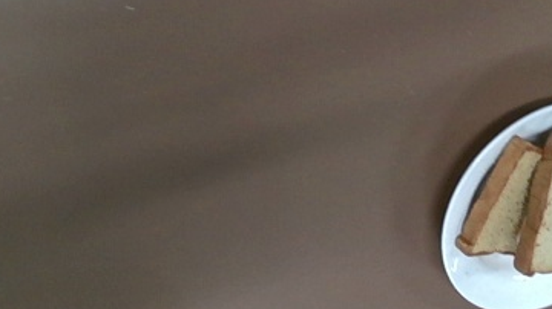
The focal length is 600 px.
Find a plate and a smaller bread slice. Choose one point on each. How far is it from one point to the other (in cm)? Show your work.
Plate: pixel (488, 282), depth ≈ 57.2 cm
Smaller bread slice: pixel (491, 225), depth ≈ 51.6 cm
Offset in the image plane ≈ 6.5 cm
Depth offset = 57.2 - 51.6 = 5.6 cm
Distance = √(offset in the image plane² + depth offset²) = √(6.5² + 5.6²) = 8.6 cm
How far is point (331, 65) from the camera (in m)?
0.45
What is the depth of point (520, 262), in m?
0.52
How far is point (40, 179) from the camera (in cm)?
41.8
